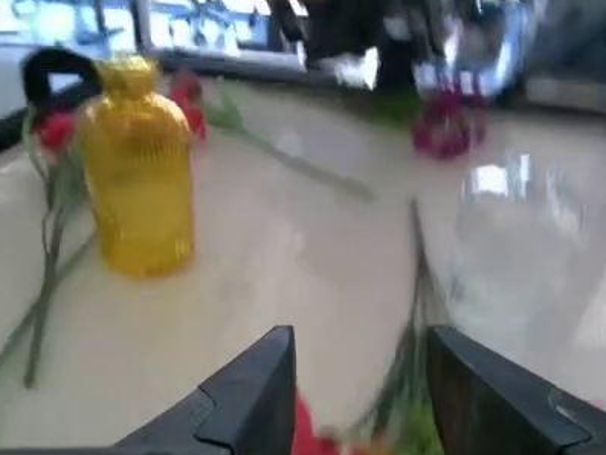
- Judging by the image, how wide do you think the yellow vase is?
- From the image, the width of the yellow vase is estimated at 60 mm.
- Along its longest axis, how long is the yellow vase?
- From one end to the other, the yellow vase is roughly 129 mm.
